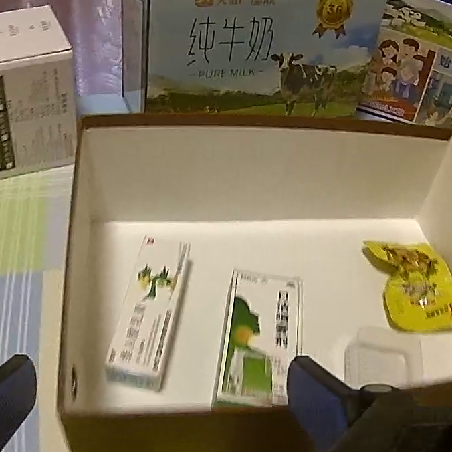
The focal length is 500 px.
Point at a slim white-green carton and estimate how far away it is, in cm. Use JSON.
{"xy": [150, 313], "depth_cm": 36.2}
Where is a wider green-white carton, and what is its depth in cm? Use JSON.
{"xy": [260, 337], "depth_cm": 34.6}
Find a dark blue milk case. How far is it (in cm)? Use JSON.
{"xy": [450, 19], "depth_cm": 49.3}
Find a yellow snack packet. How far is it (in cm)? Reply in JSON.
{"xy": [420, 287], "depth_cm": 39.9}
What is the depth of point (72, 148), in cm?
50.4
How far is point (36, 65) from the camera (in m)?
0.423
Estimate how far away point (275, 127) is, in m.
0.395
